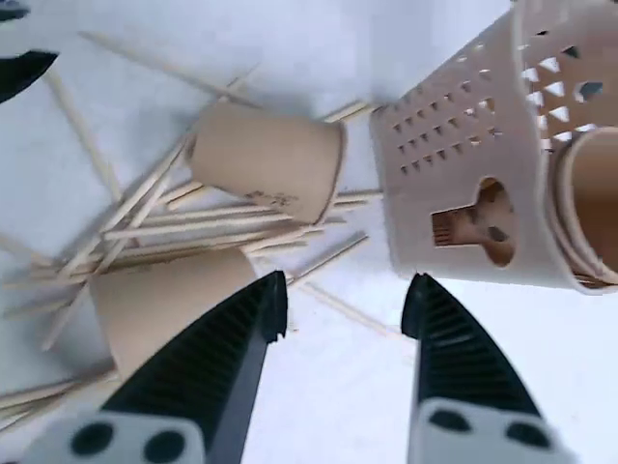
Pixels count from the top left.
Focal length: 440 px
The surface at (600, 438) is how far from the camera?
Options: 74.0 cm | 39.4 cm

39.4 cm

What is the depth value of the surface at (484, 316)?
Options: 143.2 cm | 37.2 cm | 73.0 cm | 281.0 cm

37.2 cm

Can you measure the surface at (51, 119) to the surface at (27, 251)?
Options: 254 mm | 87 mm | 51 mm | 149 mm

87 mm

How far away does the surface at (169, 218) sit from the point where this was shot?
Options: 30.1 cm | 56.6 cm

30.1 cm

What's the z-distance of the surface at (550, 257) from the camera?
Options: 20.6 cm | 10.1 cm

20.6 cm

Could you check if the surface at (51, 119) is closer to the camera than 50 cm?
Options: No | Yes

Yes

